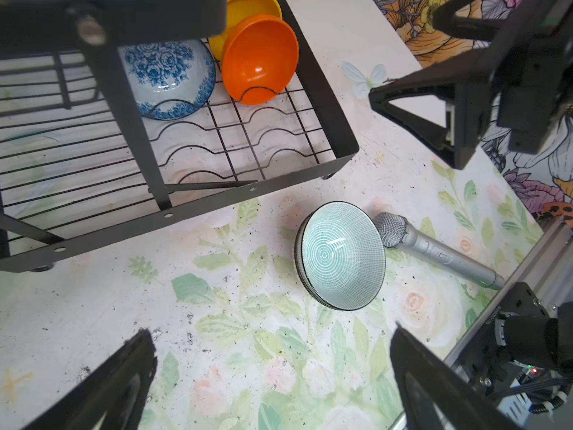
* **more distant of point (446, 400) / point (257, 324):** point (257, 324)
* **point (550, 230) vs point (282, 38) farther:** point (550, 230)
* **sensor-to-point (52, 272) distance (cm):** 24.7
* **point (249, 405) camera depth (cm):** 27.3
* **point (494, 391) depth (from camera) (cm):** 35.7
